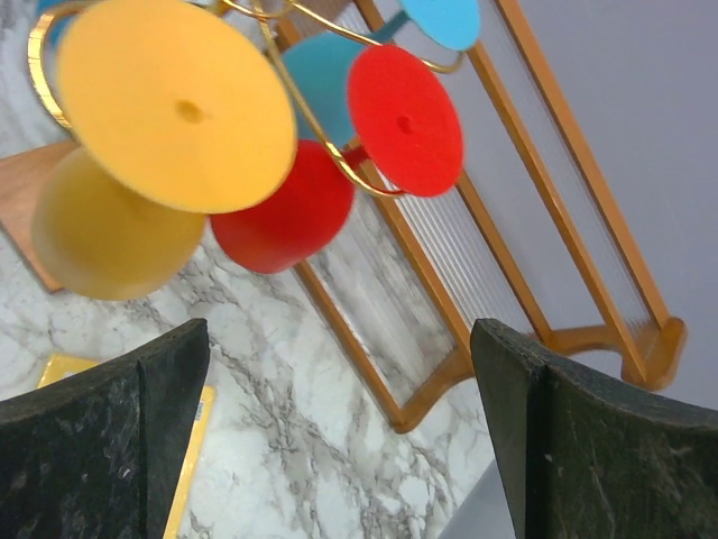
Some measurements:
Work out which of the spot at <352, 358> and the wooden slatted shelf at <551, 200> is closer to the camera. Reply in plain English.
Of the spot at <352, 358> and the wooden slatted shelf at <551, 200>, the lower depth value goes to the wooden slatted shelf at <551, 200>.
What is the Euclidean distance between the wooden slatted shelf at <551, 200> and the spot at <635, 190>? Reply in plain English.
The direct distance between the wooden slatted shelf at <551, 200> and the spot at <635, 190> works out to 24.5 cm.
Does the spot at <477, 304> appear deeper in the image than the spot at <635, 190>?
Yes
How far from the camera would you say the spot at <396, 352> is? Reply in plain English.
In this image, the depth of the spot at <396, 352> is roughly 61.0 cm.
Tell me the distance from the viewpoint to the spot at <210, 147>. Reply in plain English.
Measured from the camera, the spot at <210, 147> is 14.4 cm away.
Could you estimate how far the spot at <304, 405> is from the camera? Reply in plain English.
The spot at <304, 405> has a depth from the camera of 51.5 cm.
